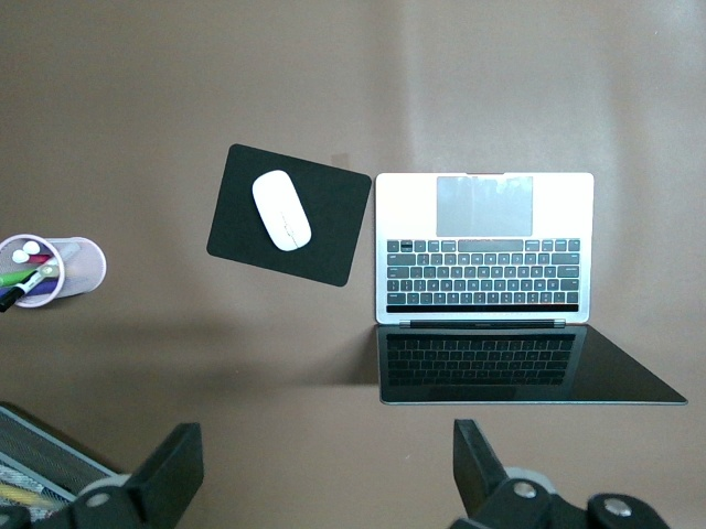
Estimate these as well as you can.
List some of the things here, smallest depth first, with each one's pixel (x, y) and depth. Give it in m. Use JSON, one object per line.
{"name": "marker pen", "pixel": [20, 256], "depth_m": 0.494}
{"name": "marker pen", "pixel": [31, 247], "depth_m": 0.498}
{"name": "marker pen", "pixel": [9, 279], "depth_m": 0.510}
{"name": "marker pen", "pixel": [49, 269], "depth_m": 0.519}
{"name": "marker pen", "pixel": [47, 285], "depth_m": 0.540}
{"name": "white mesh pen holder", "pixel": [71, 266], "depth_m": 0.555}
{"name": "white computer mouse", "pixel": [281, 213], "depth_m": 0.587}
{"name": "marker pen", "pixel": [21, 496], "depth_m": 0.594}
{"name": "silver laptop", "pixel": [506, 247], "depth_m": 0.598}
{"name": "black mouse pad", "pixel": [333, 200], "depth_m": 0.605}

